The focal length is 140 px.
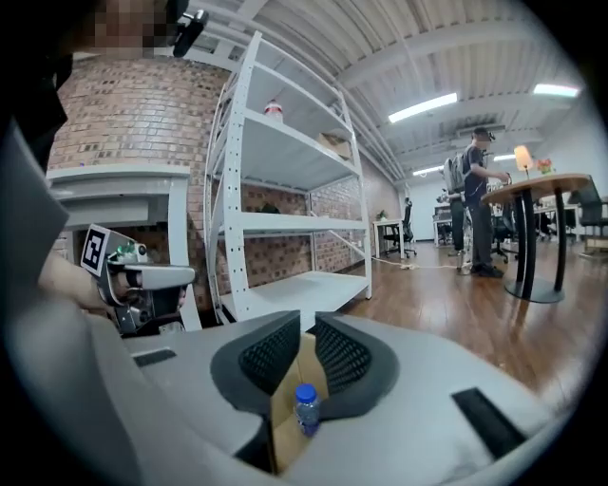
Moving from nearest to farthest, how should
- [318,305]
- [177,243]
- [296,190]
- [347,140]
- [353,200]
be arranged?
1. [177,243]
2. [318,305]
3. [347,140]
4. [296,190]
5. [353,200]

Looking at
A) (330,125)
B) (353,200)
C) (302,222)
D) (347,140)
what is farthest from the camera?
(353,200)

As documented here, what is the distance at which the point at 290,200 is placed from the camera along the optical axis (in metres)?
1.347

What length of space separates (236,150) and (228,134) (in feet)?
0.243

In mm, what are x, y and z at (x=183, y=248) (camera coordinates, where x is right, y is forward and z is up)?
(-323, 321, -21)

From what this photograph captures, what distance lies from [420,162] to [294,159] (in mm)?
4867

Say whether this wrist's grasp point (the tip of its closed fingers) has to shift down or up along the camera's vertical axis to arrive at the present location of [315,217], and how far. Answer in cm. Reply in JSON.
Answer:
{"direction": "up", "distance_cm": 15.2}

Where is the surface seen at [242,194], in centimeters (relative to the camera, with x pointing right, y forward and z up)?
(-47.0, 102.8, 35.7)

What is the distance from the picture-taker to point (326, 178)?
116.3cm

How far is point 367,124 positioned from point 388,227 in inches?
91.92

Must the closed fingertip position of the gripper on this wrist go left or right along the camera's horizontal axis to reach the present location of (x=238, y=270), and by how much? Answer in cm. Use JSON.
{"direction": "left", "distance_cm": 17.7}

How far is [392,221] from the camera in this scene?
2.517 metres

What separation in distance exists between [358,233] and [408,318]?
1732mm

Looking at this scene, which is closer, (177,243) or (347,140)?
(177,243)

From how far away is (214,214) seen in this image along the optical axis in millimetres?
480

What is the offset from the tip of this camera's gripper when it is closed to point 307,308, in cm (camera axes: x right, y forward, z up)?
(2.3, 54.4, -27.7)

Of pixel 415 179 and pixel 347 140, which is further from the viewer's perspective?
pixel 415 179

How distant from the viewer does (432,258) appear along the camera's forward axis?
1.997 meters

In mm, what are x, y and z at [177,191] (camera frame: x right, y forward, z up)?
(-354, 312, 138)

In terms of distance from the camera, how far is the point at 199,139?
0.783 meters

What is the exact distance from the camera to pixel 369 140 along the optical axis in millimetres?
2573

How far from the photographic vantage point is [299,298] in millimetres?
785

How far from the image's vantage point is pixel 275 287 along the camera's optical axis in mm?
1006

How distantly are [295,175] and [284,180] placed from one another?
5.69 inches

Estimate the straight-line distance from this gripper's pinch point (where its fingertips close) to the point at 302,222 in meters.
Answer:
0.473

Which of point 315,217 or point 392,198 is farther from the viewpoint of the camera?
point 392,198

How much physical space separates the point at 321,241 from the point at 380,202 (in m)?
2.627
